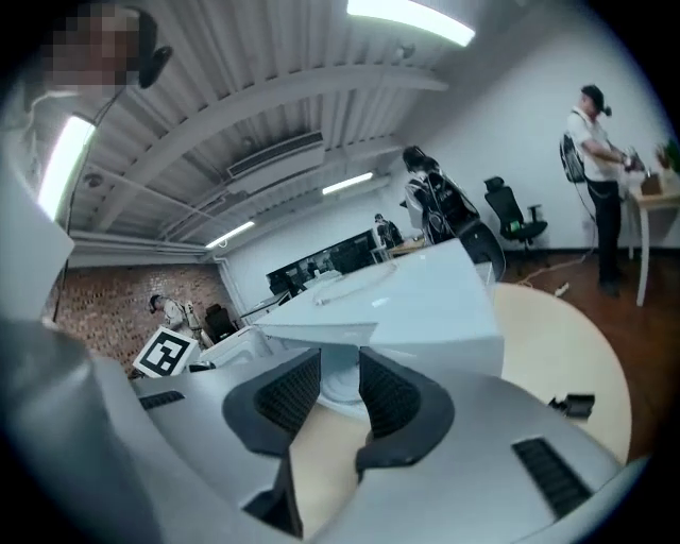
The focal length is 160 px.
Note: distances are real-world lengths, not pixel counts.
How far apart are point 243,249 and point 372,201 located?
12.513ft

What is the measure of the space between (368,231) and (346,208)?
2.782ft

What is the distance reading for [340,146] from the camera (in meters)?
2.69

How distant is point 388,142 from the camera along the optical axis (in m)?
2.83

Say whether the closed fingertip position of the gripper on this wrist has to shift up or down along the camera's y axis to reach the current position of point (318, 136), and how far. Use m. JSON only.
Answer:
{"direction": "up", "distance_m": 1.989}

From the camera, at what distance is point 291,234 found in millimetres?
4124

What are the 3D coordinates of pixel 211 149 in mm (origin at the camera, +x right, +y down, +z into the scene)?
(-1685, -1623, 1487)

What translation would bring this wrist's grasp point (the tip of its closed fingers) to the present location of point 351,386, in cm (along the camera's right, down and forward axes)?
(3.4, 20.2, 20.7)

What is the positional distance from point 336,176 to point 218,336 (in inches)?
179.75

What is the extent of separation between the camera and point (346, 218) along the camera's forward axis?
4.24 meters

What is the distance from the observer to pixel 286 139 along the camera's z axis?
200.4 centimetres

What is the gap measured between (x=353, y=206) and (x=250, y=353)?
444.7 cm

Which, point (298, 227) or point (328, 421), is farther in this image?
point (298, 227)

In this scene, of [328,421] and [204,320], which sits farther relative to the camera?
[204,320]

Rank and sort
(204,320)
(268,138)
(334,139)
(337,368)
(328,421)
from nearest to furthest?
1. (328,421)
2. (337,368)
3. (268,138)
4. (334,139)
5. (204,320)

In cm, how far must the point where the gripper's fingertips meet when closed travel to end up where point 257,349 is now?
28.8

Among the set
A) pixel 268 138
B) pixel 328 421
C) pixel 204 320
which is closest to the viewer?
pixel 328 421

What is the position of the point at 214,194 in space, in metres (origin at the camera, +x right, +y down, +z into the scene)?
(-2.071, -1.271, 2.125)

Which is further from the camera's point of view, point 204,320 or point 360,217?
point 360,217

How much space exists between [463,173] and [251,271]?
16.939ft

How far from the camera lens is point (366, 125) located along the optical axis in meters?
2.31

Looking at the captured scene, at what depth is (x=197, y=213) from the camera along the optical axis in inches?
88.47

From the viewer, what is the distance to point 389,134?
2.76m

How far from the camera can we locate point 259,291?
417.6cm

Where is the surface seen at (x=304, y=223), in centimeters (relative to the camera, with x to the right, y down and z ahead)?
(-92.4, -127.8, 414.1)

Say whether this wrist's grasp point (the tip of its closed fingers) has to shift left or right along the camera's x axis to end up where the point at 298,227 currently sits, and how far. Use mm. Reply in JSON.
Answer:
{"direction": "left", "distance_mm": 1085}

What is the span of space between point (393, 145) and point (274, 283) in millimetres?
4387
